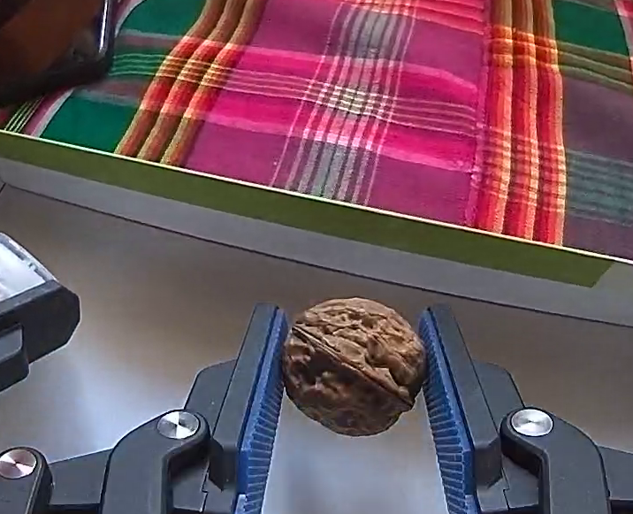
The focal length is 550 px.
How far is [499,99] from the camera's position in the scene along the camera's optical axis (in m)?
0.189

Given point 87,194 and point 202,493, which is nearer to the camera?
point 202,493

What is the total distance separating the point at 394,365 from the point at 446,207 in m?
0.077

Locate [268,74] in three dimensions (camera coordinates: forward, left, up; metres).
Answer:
(0.199, 0.019, 0.069)

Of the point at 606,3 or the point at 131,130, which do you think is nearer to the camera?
the point at 131,130

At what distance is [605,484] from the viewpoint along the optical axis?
0.215 ft

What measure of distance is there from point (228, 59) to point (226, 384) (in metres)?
0.149

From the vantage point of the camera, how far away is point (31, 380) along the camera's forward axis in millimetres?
147

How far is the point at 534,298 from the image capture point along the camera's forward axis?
14.0 cm

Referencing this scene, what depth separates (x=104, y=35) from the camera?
8.16 inches

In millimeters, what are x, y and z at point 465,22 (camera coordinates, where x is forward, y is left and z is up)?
(213, -64, 100)

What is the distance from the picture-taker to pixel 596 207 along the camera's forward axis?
0.542 feet

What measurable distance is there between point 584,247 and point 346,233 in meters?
0.081

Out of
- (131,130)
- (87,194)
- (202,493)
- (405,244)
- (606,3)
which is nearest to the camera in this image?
(202,493)

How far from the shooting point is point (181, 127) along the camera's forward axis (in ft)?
0.621

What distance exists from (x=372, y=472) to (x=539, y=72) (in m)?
0.162

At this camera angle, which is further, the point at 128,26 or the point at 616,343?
the point at 128,26

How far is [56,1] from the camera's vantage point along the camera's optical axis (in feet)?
0.734

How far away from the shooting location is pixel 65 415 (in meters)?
0.142

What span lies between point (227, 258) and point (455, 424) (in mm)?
95

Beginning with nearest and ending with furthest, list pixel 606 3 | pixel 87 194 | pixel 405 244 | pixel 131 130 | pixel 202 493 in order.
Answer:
pixel 202 493, pixel 405 244, pixel 87 194, pixel 131 130, pixel 606 3

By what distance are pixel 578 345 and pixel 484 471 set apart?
3.27 inches

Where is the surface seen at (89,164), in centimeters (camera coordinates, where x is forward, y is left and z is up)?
(14.7, 6.6, 2.5)
